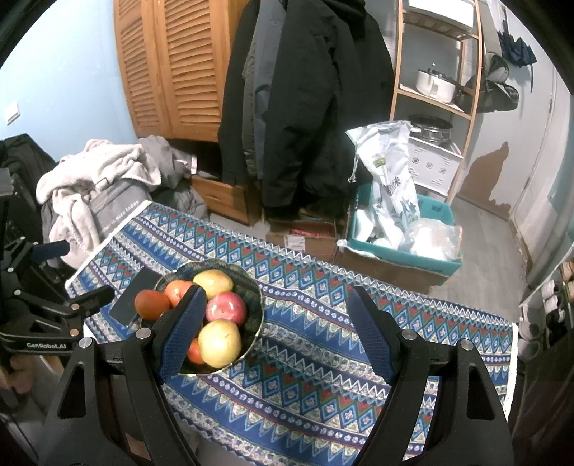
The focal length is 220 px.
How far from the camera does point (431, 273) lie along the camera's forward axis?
500 mm

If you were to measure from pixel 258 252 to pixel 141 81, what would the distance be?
98.7 centimetres

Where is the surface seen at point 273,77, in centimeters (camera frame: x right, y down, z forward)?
(-1.2, -39.2, 46.5)

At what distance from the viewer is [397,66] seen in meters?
0.470

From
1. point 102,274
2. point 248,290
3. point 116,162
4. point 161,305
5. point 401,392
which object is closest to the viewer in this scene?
point 401,392

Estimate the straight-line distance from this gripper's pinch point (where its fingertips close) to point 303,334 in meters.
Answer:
0.265

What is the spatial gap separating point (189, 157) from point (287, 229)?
0.604 meters

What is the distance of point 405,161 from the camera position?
0.552 metres

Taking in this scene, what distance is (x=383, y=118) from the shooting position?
56.9 cm

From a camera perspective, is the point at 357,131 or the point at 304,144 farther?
the point at 304,144

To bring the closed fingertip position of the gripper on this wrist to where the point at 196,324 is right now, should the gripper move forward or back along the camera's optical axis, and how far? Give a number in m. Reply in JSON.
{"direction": "back", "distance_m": 0.031}

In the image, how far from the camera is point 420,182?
25.41 inches

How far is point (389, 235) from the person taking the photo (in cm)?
55.6

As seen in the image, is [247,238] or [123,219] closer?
[247,238]

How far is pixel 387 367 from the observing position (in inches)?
2.49

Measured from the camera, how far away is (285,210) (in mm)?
956

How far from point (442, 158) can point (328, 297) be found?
58.9cm

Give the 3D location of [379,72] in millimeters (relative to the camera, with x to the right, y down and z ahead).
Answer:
(338, -529, 535)

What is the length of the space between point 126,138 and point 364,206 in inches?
49.70

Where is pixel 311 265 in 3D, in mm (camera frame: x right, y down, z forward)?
(68, 67, 443)

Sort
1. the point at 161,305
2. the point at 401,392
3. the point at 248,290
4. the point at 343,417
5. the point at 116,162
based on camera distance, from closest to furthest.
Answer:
the point at 401,392 → the point at 343,417 → the point at 161,305 → the point at 248,290 → the point at 116,162

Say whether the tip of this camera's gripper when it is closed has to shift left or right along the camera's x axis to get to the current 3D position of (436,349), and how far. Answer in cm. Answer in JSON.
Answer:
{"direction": "right", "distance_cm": 6.3}

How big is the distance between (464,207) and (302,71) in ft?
4.908

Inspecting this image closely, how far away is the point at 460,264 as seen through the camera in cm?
45.1

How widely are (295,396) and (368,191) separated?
58.7 centimetres

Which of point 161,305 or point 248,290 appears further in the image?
point 248,290

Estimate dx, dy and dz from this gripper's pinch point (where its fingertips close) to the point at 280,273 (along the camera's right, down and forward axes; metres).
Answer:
(0.005, 0.049, 0.327)
